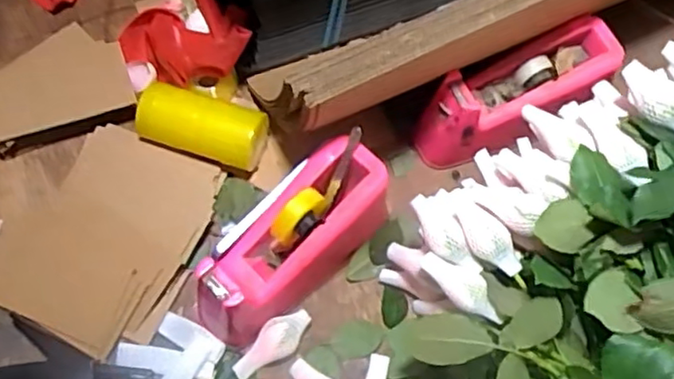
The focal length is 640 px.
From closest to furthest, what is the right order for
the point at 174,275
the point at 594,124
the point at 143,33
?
1. the point at 594,124
2. the point at 174,275
3. the point at 143,33

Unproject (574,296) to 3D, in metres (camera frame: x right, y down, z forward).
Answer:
(0.179, 0.081, 0.481)

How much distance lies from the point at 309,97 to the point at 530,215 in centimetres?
19.9

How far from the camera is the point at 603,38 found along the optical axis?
0.630 metres

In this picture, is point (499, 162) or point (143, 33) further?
point (143, 33)

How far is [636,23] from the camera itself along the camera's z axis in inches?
29.43

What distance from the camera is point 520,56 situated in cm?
64.4

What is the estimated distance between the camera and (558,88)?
2.057ft

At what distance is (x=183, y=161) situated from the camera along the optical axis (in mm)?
658

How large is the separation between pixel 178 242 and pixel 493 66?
1.181ft

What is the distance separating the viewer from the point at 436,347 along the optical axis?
20.84 inches

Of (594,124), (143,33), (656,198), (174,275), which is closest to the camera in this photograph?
(656,198)

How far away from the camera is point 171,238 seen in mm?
614

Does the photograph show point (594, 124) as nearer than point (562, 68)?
Yes

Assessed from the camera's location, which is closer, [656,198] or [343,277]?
[656,198]

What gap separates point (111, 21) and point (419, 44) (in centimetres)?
41.1

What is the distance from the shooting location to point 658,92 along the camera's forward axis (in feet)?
1.628

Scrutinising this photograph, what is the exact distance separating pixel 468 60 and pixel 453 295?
232mm

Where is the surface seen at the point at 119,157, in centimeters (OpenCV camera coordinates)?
(-22.8, -3.4, 66.5)

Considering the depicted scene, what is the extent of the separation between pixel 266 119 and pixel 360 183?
146 millimetres

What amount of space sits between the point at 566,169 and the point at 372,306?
22.5 cm

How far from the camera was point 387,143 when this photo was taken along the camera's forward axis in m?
0.682

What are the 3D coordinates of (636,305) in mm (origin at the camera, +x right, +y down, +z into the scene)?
(216, 84, 461)
